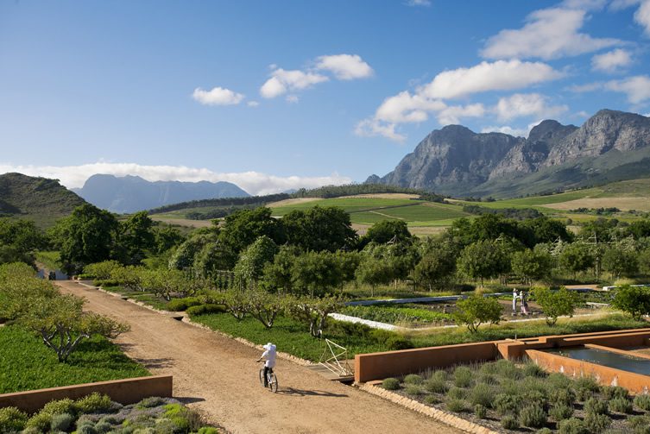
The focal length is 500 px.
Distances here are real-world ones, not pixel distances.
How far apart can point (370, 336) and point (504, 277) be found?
33.0 metres

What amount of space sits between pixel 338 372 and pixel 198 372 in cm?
448

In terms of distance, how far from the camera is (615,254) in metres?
47.0

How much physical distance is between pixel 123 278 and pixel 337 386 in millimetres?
31489

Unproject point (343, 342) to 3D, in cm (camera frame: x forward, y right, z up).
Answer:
(1991, 75, -493)

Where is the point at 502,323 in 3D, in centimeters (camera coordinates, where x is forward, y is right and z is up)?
(2505, 882, -527)

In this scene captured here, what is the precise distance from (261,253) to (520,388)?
26940 millimetres

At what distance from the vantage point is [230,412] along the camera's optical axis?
40.3 ft

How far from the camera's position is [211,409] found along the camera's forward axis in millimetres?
12531

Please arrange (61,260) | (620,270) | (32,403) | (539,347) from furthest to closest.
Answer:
(61,260), (620,270), (539,347), (32,403)

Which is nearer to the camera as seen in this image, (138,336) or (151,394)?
(151,394)

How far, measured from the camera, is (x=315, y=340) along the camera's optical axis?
20156 millimetres

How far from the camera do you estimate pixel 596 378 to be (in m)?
14.7

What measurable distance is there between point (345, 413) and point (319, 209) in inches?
2206

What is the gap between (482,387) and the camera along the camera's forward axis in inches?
505

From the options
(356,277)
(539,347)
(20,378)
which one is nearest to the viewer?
(20,378)

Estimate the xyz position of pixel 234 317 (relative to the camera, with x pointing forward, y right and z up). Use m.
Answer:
(25.70, -4.61, -5.14)

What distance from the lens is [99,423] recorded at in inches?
417

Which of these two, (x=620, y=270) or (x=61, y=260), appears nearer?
(x=620, y=270)

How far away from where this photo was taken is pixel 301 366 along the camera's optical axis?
55.6 feet

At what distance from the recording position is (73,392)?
1219cm

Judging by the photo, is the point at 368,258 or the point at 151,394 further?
the point at 368,258

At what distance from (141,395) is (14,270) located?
28540 millimetres
